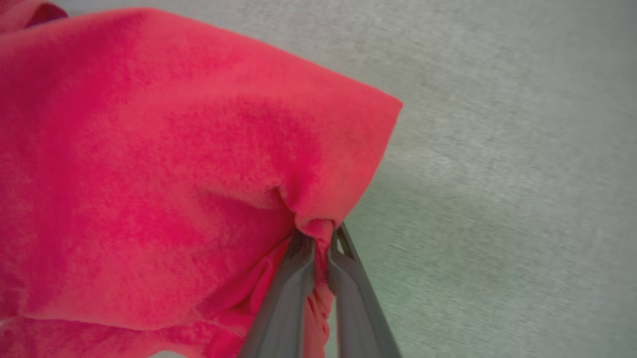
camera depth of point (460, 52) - 13.4 cm
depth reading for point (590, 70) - 13.8 cm
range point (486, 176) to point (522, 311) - 7.4 cm
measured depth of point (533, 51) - 13.6 cm
